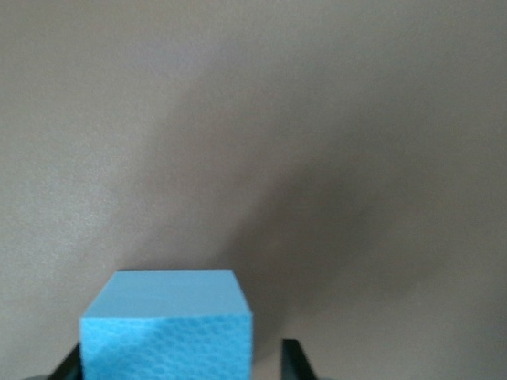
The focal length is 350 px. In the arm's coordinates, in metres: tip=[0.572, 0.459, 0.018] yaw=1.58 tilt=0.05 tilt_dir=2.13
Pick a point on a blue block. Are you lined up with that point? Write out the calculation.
Blue block: pixel (166, 333)
Going straight down, the gripper lands at: (193, 349)
Offset right in the picture ≈ -0.008 m
Offset up in the picture ≈ 0.024 m
Picture right, in the arm's axes = (cos(yaw), sin(yaw)) = (cos(1.58), sin(1.58)) = (-0.009, 1.000)
Picture up, in the arm's axes = (-sin(yaw), cos(yaw)) = (-1.000, -0.009)
Move = offset right × picture right + offset up × picture up = -0.008 × (-0.009, 1.000) + 0.024 × (-1.000, -0.009) = (-0.024, -0.008) m
Goal = tip + move = (0.572, 0.459) + (-0.024, -0.008) = (0.548, 0.451) m
Length of the move = √((-0.024)² + (-0.008)²) = 0.025 m
Lined up (within 0.02 m)? 0.025 ≥ 0.02, so no
